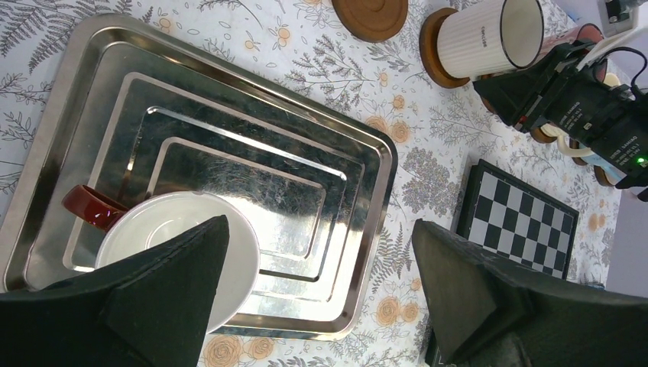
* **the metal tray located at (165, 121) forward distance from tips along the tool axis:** 15.8cm.
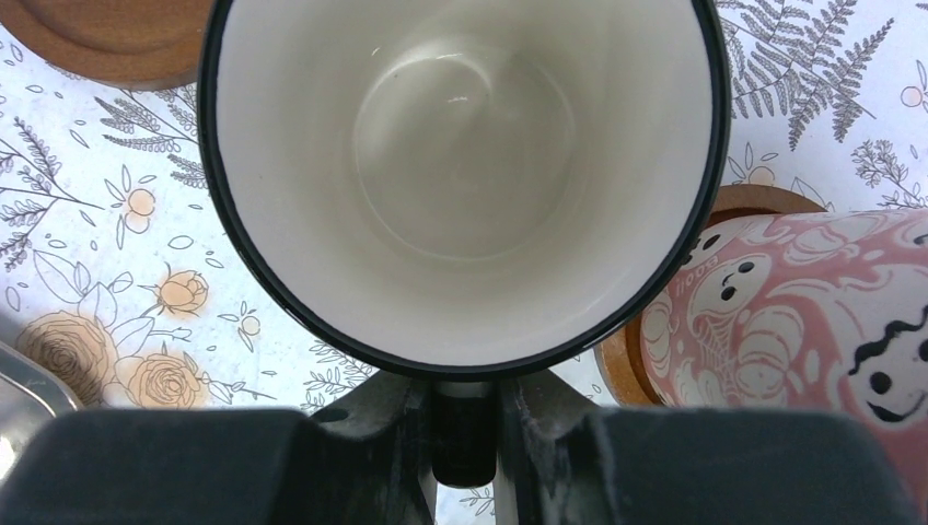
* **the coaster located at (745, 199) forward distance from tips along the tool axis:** 5.1cm.
